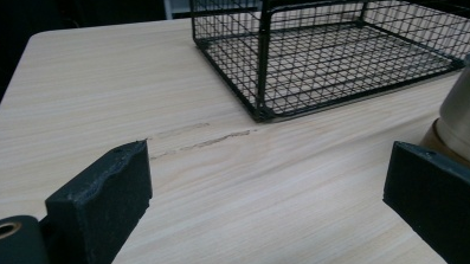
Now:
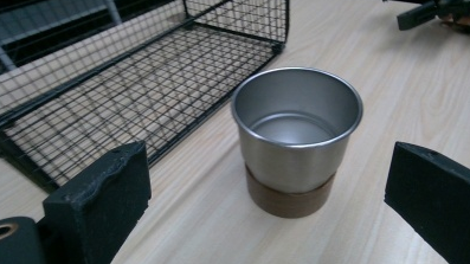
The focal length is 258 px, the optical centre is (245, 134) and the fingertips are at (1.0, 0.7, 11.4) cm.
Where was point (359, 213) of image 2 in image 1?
out of view
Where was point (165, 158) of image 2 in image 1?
[328, 110]
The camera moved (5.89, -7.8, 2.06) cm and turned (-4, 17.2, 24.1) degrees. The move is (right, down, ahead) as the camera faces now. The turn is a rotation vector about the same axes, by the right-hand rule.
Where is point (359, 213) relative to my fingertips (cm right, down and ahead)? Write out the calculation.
In image 1: out of view, so can't triangulate
Depth by eye ≈ 19.1 cm
Right of the camera = (x - centre x) · depth / focal length = (359 - 245) · 19.1 / 258 = 8.4 cm
Down from the camera = (y - centre y) · depth / focal length = (213 - 134) · 19.1 / 258 = 5.8 cm
Offset = (right, down, depth) - fingertips = (8.4, 5.8, 19.1) - (1.0, 0.7, 11.4) = (7.4, 5.1, 7.7) cm
Between the fingers? no
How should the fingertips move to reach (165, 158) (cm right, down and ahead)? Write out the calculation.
In image 1: (328, 110)
Lens distortion: small
With the camera's turn undone = (328, 110) rotated by (4, -17.2, -24.1) degrees = (231, 78)
Disparity in y = 78 - 158 = -80 px
Pixels from centre = 78 - 134 = -56 px
Depth = (focal length · move down - pixels from centre · move ahead) / disparity = (258 · (-7.8) - (-56) · 2.06) / (-80) = (-2012.4 - (-115.36)) / (-80) = -1897.04 / (-80) = 23.7 cm
Right of the camera = (x - centre x) · depth / focal length = (165 - 245) · 23.7 / 258 = -7.3 cm
Down from the camera = (y - centre y) · depth / focal length = (158 - 134) · 23.7 / 258 = 2.2 cm
Offset = (right, down, depth) - fingertips = (-7.3, 2.2, 23.7) - (1.0, 0.7, 11.4) = (-8.3, 1.5, 12.3) cm
Between the fingers? no
